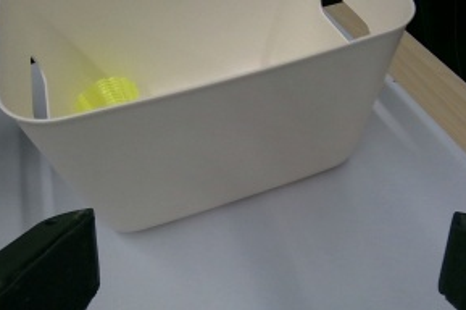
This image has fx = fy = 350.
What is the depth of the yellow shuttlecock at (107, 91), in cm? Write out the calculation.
True span ~ 5.3 cm
Endpoints: (78, 98), (135, 85)
Span in pixels = sqrt((135 - 78)**2 + (98 - 85)**2) = 58 px
Distance from the camera = focal length * true span / span in pixels = 350 * 5.3 / 58 = 32.0 cm
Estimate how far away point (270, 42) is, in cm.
38.9
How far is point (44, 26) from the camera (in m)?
0.290
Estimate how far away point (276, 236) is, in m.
0.299
